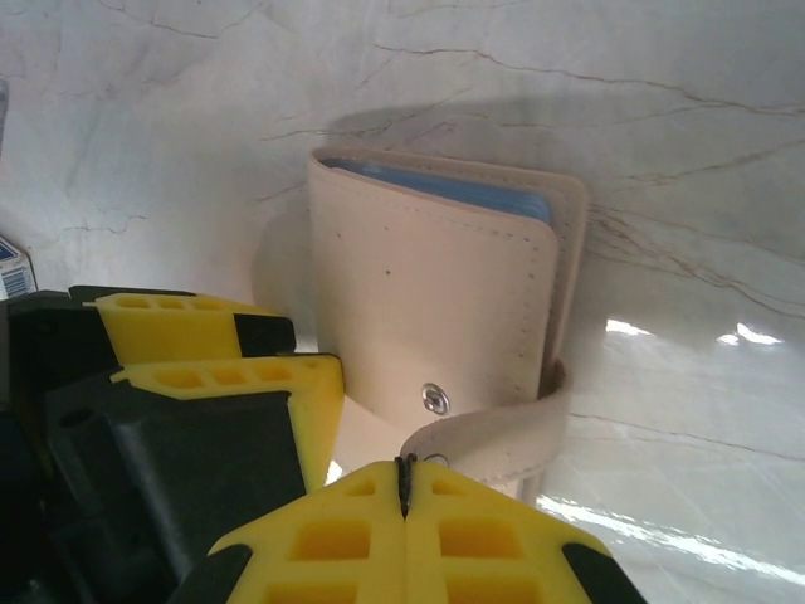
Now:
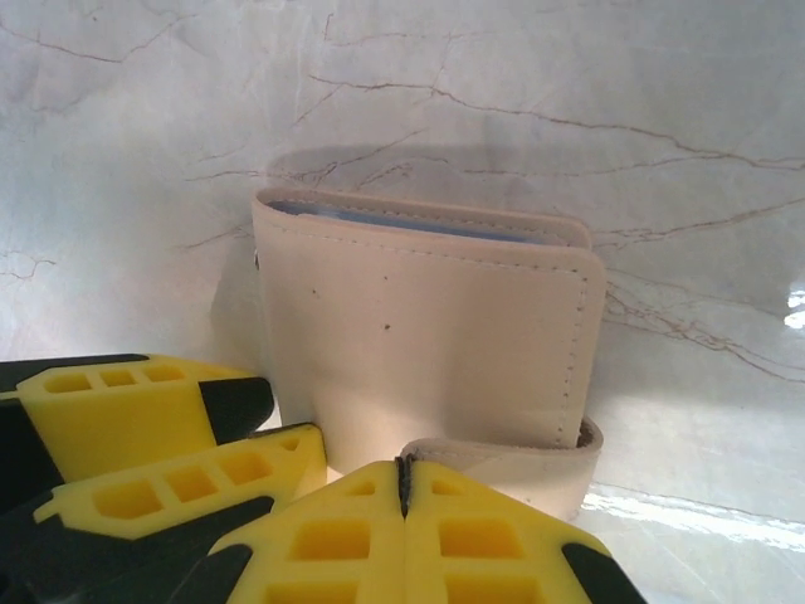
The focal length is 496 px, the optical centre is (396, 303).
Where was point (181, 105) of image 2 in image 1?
[264, 73]
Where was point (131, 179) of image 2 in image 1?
[216, 140]
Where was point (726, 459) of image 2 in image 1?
[731, 396]
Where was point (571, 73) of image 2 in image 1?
[595, 35]
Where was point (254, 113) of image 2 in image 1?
[325, 79]
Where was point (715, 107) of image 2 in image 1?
[720, 60]
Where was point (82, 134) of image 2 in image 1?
[179, 101]
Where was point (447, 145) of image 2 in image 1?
[486, 102]
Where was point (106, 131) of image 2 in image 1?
[199, 98]
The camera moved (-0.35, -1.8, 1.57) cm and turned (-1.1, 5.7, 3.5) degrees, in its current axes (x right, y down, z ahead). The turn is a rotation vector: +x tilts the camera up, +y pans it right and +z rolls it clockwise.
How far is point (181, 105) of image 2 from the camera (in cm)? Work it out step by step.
Match in image 1: (264, 73)
Lens distortion: small
Without the rotation = (264, 73) rotated by (1.1, -5.7, -3.5) degrees = (193, 64)
Shift in y = 64 - 105 = -41 px
Pixels from centre = 64 - 303 = -239 px
Depth = (focal length * move down - pixels from centre * move ahead) / shift = (496 * (-1.8) - (-239) * 1.57) / (-41) = (-892.8 - (-375.23)) / (-41) = -517.57 / (-41) = 12.6 cm
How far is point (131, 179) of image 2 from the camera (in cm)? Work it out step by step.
Match in image 1: (216, 140)
Lens distortion: small
Without the rotation = (216, 140) rotated by (1.1, -5.7, -3.5) degrees = (146, 135)
Shift in y = 135 - 179 = -44 px
Pixels from centre = 135 - 303 = -168 px
Depth = (focal length * move down - pixels from centre * move ahead) / shift = (496 * (-1.8) - (-168) * 1.57) / (-44) = (-892.8 - (-263.76)) / (-44) = -629.04 / (-44) = 14.3 cm
